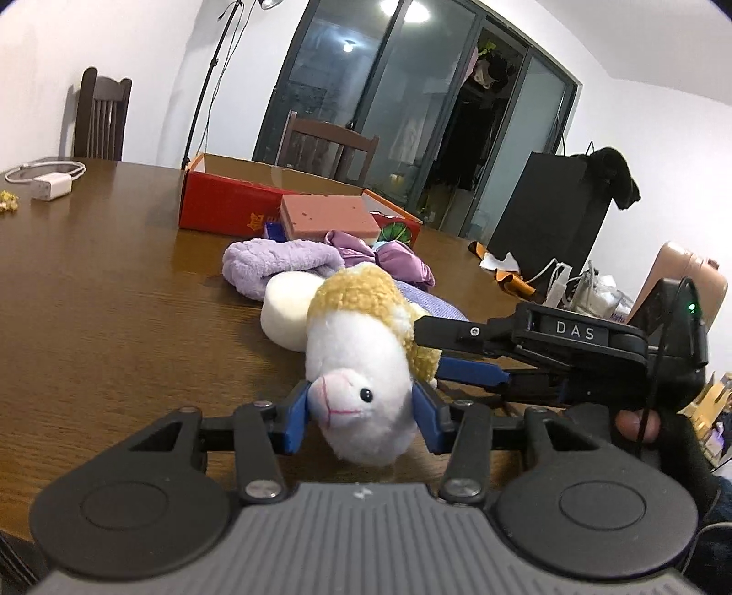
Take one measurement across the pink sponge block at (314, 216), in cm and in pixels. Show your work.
Real size ≈ 10.7 cm
Endpoints: (281, 214), (375, 221)
Apparent size = sqrt((375 - 281)^2 + (221 - 214)^2) = 94 px
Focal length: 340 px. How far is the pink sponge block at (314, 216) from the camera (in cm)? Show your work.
Depth = focal length * real size / apparent size = 340 * 10.7 / 94 = 38.7 cm
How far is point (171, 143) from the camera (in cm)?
160.8
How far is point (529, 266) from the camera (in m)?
0.727
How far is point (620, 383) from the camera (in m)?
0.145
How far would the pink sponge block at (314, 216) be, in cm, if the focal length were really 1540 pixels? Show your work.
Depth = focal length * real size / apparent size = 1540 * 10.7 / 94 = 175.3 cm
